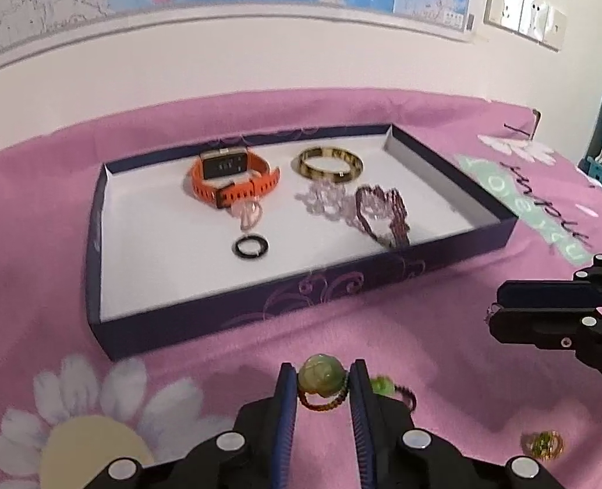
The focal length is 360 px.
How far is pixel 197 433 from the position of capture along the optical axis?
0.14 m

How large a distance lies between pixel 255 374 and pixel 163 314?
0.177 ft

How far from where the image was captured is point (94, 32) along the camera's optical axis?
0.28m

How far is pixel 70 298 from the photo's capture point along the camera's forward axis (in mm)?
195

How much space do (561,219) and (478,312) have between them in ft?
0.69

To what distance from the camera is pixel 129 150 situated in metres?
0.35

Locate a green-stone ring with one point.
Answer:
(321, 378)

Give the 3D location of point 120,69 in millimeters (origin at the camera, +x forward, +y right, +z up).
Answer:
(320, -195, 193)

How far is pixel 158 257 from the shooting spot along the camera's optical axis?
0.23 m

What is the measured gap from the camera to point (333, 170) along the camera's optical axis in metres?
0.33

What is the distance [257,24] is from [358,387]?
39.3cm

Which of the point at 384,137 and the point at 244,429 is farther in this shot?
the point at 384,137

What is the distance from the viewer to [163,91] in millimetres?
357

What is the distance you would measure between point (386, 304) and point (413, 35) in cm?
40.7

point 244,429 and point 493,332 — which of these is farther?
point 493,332

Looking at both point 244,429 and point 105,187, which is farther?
point 105,187

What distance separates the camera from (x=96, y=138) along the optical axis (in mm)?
332

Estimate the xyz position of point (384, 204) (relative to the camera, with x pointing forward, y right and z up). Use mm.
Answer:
(278, 66, 33)
